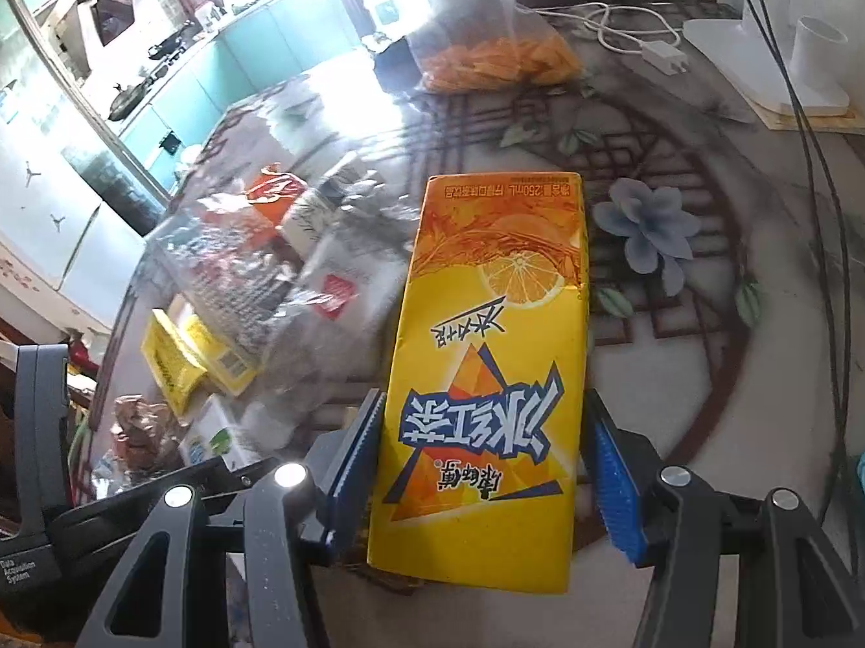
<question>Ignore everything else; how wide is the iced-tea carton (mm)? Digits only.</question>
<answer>54</answer>
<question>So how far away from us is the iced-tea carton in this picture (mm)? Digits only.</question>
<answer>103</answer>
